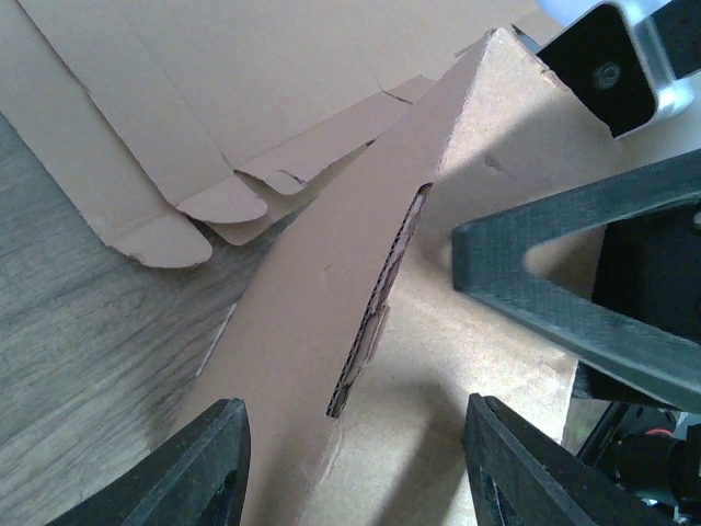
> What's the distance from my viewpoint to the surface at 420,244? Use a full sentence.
Relative to the camera, the surface at 420,244 sits at a depth of 0.100 m.
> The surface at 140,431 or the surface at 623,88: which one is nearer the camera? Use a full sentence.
In the comparison between the surface at 140,431 and the surface at 623,88, the closer to the camera is the surface at 623,88.
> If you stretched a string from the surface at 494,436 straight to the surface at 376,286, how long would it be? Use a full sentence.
As the crow flies, the surface at 494,436 to the surface at 376,286 is 0.042 m.
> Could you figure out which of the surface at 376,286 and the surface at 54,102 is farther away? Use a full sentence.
Of the pair the surface at 376,286 and the surface at 54,102, the one farther out is the surface at 54,102.
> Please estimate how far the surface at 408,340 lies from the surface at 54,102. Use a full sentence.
distance from the surface at 408,340 to the surface at 54,102 is roughly 0.342 m
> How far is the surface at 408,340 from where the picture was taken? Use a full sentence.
The surface at 408,340 is at a depth of 0.094 m.
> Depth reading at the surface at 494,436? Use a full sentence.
The surface at 494,436 appears at a camera distance of 0.076 m.
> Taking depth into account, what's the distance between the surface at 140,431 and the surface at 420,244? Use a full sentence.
Measured point to point, the surface at 140,431 and the surface at 420,244 are 0.277 m apart.
